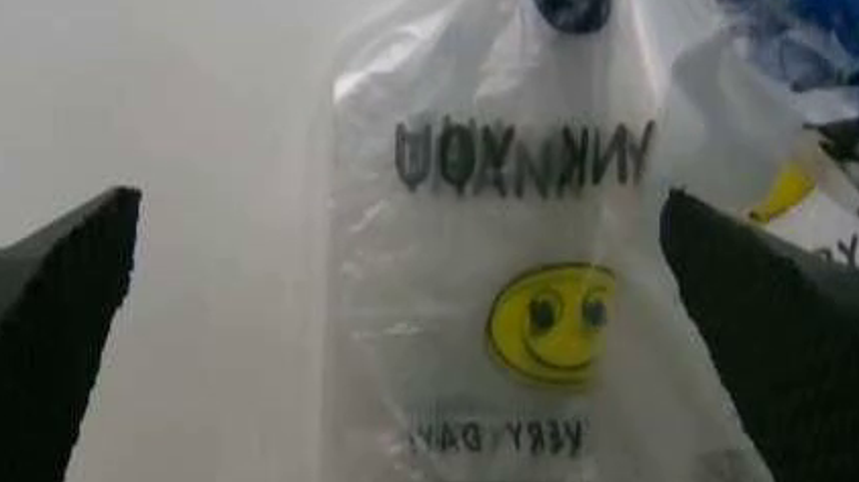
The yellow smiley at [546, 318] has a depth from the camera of 447 mm.
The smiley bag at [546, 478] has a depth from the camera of 442 mm.
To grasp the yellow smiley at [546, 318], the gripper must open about 77 mm.
